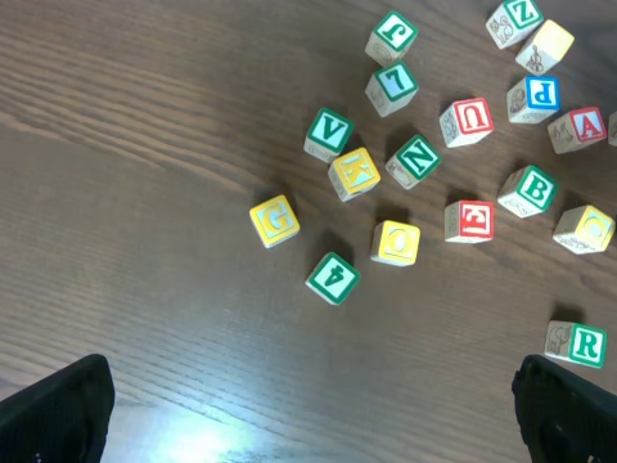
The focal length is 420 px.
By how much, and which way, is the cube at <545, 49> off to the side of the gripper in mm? 208 millimetres right.
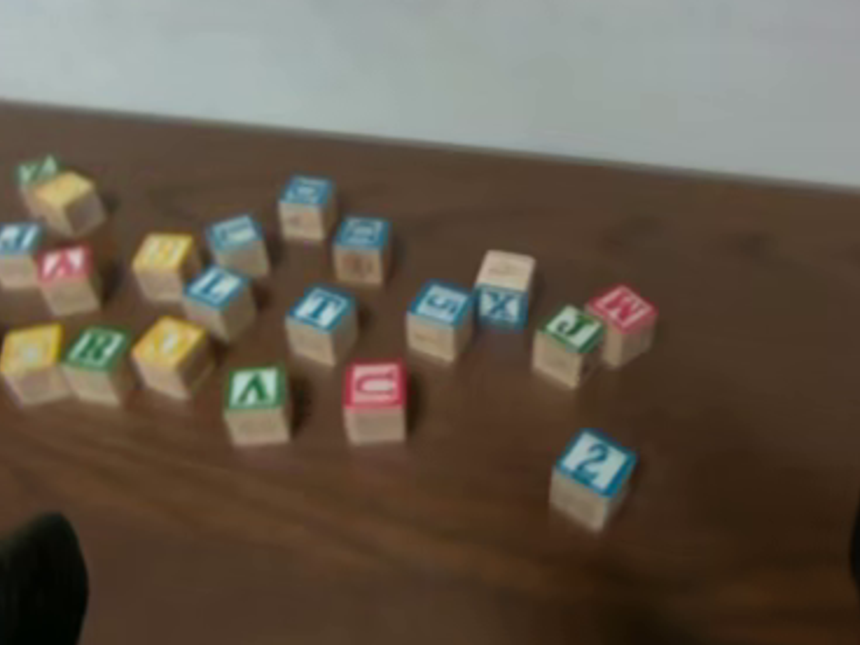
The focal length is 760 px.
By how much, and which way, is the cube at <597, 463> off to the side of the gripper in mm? 70 millimetres right.
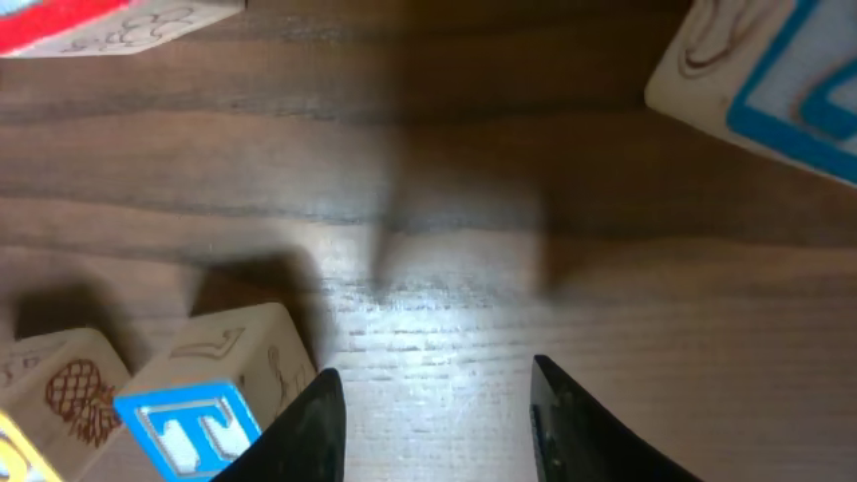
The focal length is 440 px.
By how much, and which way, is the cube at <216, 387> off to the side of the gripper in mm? 43 millimetres left.
